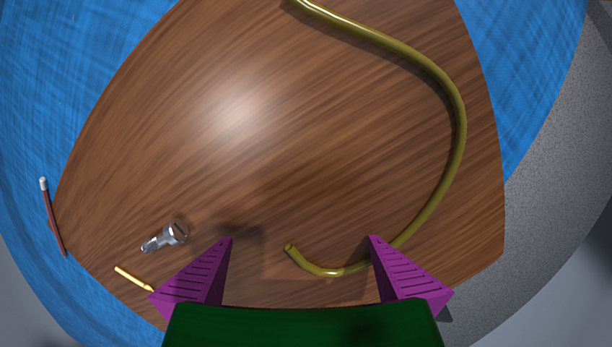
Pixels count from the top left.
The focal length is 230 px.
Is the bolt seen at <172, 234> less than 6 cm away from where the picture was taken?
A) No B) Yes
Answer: A
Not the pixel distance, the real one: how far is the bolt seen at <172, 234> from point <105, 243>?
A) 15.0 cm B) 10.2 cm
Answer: B
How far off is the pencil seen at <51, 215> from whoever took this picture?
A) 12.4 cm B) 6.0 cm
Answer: A
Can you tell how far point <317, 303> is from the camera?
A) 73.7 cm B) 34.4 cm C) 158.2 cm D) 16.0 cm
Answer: D
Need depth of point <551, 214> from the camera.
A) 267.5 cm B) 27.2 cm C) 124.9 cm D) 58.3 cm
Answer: C
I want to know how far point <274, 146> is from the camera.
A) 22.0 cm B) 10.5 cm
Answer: B
